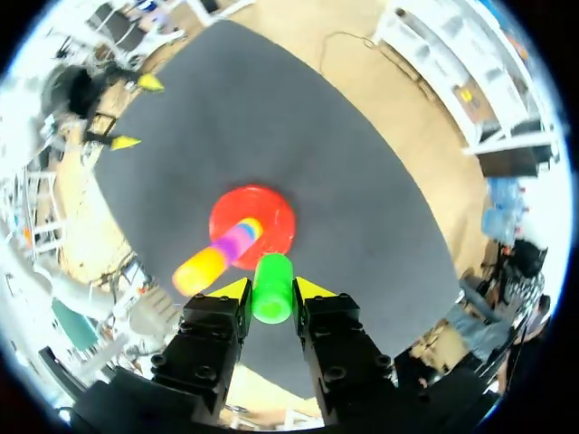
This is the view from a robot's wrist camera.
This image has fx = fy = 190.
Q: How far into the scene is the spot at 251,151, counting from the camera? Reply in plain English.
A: The image puts the spot at 251,151 at a depth of 14.7 in.
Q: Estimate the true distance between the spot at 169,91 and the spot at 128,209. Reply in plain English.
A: The segment joining the spot at 169,91 and the spot at 128,209 has a length of 13.4 in.
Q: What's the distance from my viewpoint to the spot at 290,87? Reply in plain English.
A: The distance from the camera to the spot at 290,87 is 13.7 in.
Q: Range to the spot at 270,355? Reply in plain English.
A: The z-distance from the camera to the spot at 270,355 is 16.9 in.
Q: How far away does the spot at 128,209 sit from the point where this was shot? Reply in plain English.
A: The z-distance from the camera to the spot at 128,209 is 16.4 in.
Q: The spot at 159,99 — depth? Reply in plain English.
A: The estimated depth of the spot at 159,99 from the camera is 14.6 in.
